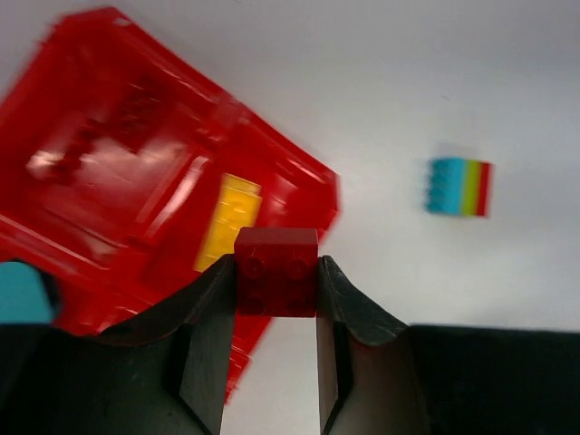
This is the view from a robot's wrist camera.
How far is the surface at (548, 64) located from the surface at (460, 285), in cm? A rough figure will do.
~31 cm.
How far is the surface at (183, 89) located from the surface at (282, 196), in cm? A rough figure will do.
~14 cm.
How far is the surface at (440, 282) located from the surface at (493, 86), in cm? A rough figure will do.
~25 cm.
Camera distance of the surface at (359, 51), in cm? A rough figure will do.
~38 cm.
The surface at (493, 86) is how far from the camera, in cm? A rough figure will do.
~43 cm.
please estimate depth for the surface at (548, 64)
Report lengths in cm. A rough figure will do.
~45 cm.
